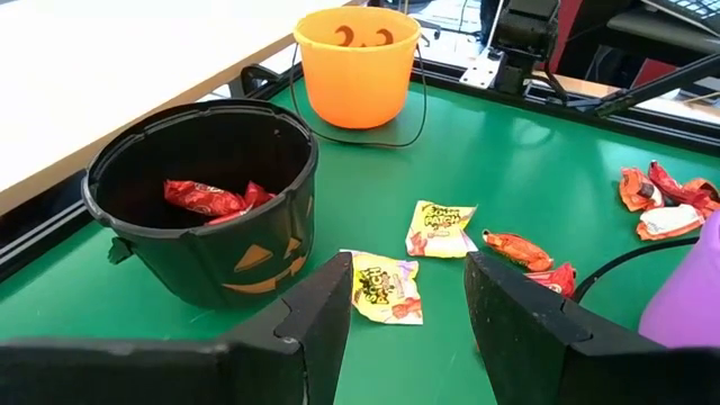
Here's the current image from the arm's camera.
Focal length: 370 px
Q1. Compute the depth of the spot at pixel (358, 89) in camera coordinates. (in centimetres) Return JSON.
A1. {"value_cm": 48.6}

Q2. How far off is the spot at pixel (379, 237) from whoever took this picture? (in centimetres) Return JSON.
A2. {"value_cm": 40.4}

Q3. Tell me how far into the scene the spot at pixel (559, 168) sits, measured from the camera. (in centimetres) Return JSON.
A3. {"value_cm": 50.0}

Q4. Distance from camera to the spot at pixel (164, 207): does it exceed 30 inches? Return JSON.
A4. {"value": false}

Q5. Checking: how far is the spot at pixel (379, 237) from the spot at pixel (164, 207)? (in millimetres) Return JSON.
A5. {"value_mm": 222}

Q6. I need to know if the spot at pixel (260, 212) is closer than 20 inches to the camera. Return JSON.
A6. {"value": true}

